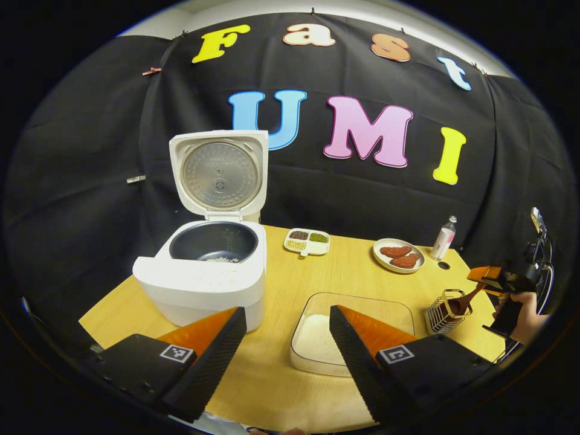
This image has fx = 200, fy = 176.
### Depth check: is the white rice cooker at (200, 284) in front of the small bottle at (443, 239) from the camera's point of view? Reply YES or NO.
YES

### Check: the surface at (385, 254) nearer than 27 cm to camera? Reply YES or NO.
NO

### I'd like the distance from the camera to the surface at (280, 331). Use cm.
32.6 cm

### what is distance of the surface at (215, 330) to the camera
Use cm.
9.8 cm

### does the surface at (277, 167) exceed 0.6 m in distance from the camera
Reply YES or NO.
YES

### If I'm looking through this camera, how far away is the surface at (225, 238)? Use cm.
48.6 cm

